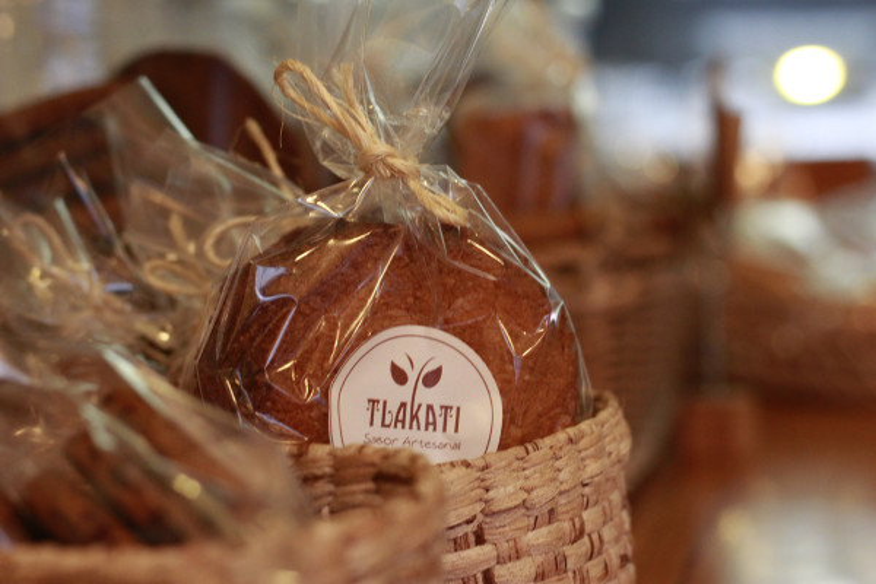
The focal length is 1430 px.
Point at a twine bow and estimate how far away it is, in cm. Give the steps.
Pixel: (359, 133)
Edges: (281, 63), (462, 224)
Span in the image = sqrt((462 - 281)^2 + (224 - 63)^2) = 242 px
Real span: about 7.4 cm
Distance = focal length * real span / span in the image = 1430 * 7.4 / 242 = 43.7 cm
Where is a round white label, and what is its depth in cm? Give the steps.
Pixel: (416, 396)
Edges: (332, 384), (501, 408)
Span in the image = sqrt((501 - 332)^2 + (408 - 384)^2) = 171 px
Real span: about 4.9 cm
Distance = focal length * real span / span in the image = 1430 * 4.9 / 171 = 41.0 cm
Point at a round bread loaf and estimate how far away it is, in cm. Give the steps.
Pixel: (368, 300)
Edges: (213, 320), (573, 332)
Span in the image = sqrt((573 - 213)^2 + (332 - 320)^2) = 360 px
Real span: about 10.7 cm
Distance = focal length * real span / span in the image = 1430 * 10.7 / 360 = 42.5 cm
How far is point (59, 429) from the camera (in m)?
0.350
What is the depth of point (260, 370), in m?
0.418
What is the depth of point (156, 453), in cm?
33.2
